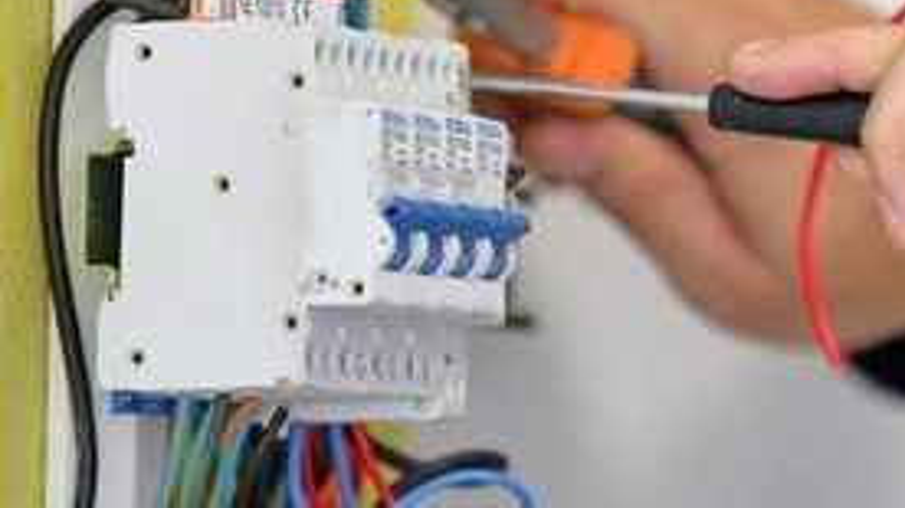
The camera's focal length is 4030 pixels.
what depth is the screwdriver at (732, 109) at
(in inches)
34.2 in
Straight-line distance, the screwdriver shaft at (591, 93) to the screwdriver at (732, 109)? (in inches)
3.2 in
I want the one farther from the camera, the spot at (545, 122) or the screwdriver shaft.
The spot at (545, 122)
